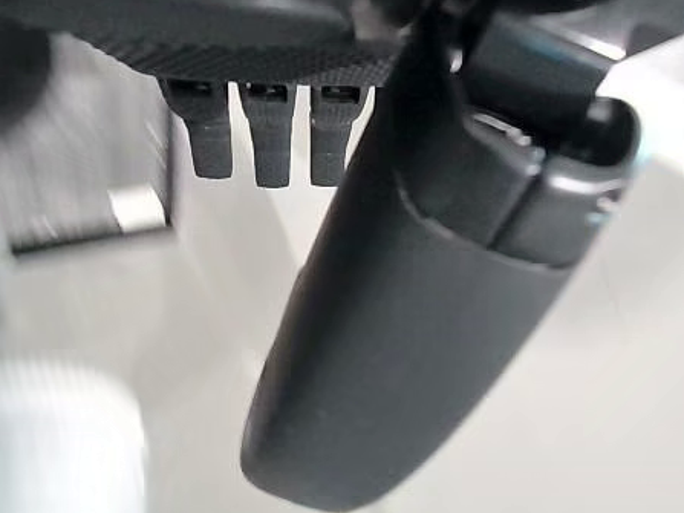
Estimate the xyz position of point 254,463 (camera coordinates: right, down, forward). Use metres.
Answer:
(-0.018, 0.042, 0.096)

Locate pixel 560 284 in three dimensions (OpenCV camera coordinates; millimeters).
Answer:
(29, 4, 64)

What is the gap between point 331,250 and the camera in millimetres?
69

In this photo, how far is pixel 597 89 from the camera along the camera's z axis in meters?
0.055

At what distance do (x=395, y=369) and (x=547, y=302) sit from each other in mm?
24

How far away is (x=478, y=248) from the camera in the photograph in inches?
2.34

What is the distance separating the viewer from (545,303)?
0.066m

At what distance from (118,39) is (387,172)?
0.039 m

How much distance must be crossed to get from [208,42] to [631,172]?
0.053 metres

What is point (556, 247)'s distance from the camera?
2.32 inches

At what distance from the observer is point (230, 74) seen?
0.077m

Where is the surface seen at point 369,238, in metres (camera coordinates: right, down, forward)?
(0.004, -0.003, 0.063)

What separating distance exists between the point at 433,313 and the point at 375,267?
0.034 ft

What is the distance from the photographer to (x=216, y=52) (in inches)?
2.63

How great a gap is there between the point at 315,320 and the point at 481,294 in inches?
0.99

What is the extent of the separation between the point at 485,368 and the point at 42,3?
2.97 inches

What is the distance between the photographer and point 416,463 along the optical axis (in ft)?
0.283

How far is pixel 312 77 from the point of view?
0.078m
